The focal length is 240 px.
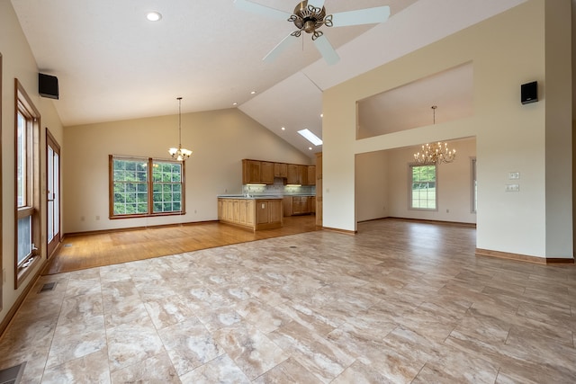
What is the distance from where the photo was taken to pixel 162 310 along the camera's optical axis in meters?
2.29

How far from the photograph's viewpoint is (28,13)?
2322mm

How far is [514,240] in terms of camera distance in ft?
12.5

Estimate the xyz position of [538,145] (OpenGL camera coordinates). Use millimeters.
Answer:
(3734, 697, -3572)

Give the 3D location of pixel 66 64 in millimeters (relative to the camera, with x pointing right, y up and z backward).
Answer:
(-2987, 1720, -3229)

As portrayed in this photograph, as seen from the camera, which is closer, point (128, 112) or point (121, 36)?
point (121, 36)

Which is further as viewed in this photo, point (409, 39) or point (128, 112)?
point (128, 112)

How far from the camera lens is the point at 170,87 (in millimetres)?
5082

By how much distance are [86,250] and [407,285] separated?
560 cm

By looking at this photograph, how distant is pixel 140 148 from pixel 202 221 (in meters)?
2.95

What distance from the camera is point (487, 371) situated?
1.48 metres

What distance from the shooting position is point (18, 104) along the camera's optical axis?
2.76 m

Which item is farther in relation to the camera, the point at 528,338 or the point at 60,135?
the point at 60,135

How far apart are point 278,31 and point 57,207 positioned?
18.9 ft

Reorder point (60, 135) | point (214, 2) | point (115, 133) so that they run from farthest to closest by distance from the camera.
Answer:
point (115, 133) > point (60, 135) > point (214, 2)

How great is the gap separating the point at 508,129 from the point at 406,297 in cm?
334

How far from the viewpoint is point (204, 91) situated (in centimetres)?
594

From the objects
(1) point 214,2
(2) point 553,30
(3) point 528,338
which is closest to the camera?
(3) point 528,338

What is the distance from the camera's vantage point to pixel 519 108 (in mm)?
3707

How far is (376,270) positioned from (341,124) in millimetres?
4084

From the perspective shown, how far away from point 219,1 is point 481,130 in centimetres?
445

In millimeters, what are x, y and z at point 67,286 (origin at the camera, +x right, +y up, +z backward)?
(-2656, -1141, -2895)

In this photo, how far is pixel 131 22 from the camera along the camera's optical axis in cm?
278
